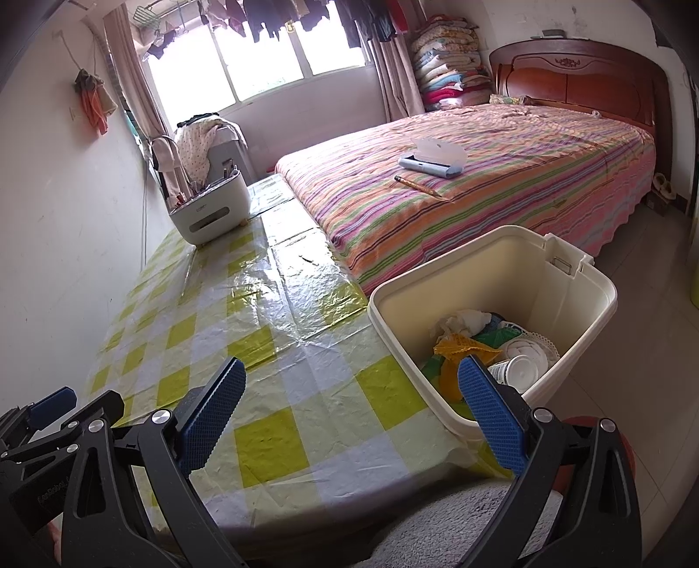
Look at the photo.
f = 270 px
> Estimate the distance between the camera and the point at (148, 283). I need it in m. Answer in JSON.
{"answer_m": 0.564}
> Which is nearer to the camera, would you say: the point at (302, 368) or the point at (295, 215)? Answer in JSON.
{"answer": "point at (302, 368)"}
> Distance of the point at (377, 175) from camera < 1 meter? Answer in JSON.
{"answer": true}
